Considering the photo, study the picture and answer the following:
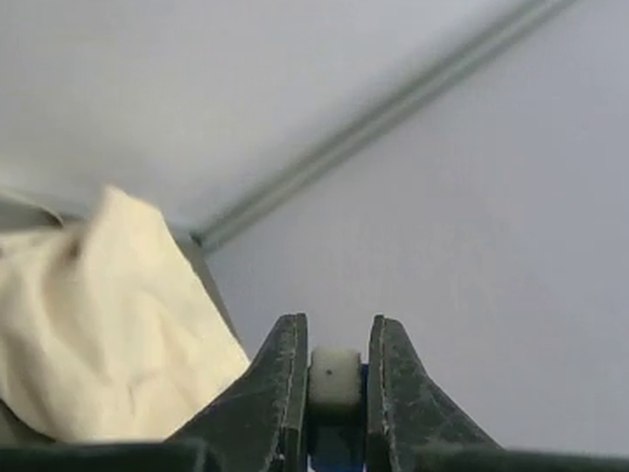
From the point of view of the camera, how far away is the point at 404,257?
76.8 cm

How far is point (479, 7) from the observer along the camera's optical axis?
0.717 metres

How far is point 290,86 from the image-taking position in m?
0.693

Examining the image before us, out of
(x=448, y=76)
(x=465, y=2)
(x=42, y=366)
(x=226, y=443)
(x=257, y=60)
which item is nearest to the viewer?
(x=226, y=443)

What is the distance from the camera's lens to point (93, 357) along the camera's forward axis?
475 millimetres

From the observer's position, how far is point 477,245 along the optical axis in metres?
0.733

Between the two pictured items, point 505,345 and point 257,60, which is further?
point 505,345

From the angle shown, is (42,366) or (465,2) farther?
(465,2)

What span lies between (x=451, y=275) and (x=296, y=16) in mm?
318

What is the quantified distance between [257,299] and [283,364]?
737 mm

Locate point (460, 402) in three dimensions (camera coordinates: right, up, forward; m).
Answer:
(0.156, -0.178, 0.720)

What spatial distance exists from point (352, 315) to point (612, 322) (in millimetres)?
280

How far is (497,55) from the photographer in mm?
748

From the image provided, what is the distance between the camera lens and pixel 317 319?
31.71 inches

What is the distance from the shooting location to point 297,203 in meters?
0.835

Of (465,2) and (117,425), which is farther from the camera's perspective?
(465,2)

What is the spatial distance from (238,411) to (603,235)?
659mm

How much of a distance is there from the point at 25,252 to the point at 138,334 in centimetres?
10.5

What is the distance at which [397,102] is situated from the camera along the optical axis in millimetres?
779

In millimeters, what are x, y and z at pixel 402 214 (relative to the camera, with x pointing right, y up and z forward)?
(100, 24, 775)

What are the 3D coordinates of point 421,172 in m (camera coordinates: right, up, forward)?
(0.122, 0.072, 0.772)

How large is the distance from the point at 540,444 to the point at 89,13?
1.863 ft

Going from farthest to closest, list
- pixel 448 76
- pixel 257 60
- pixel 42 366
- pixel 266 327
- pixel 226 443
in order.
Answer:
pixel 266 327 > pixel 448 76 > pixel 257 60 > pixel 42 366 > pixel 226 443
